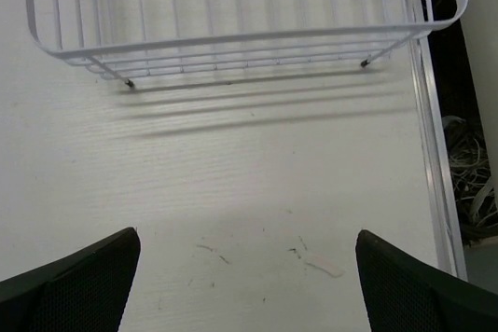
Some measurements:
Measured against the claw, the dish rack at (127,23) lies left.
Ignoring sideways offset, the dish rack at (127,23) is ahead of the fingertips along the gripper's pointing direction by 27 centimetres.
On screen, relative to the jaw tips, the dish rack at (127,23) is higher.
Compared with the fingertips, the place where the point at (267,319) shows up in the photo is lower.
